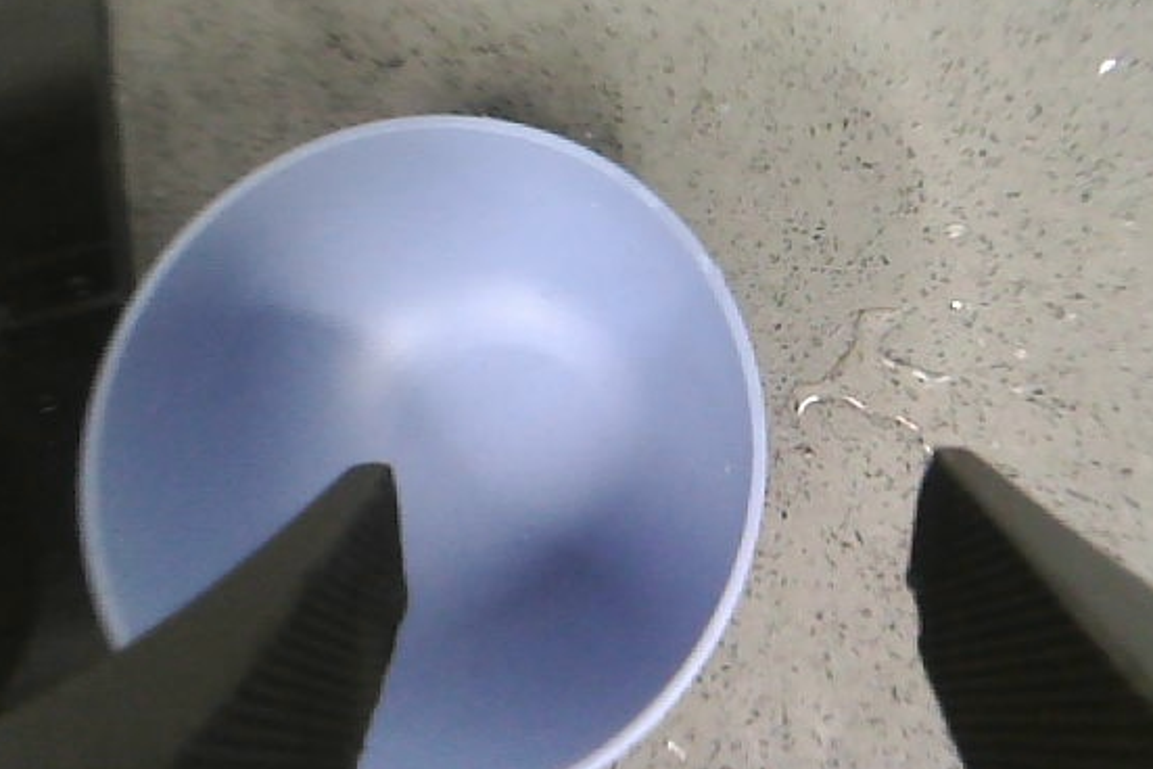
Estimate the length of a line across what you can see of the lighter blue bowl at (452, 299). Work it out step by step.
Physical size ≈ 15.0 cm
Edge pixels: (142, 287), (736, 597)
Size in the image = √((736 − 142)² + (597 − 287)²) = 670 px
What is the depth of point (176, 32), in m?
0.339
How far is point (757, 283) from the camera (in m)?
0.297
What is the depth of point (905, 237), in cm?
29.6
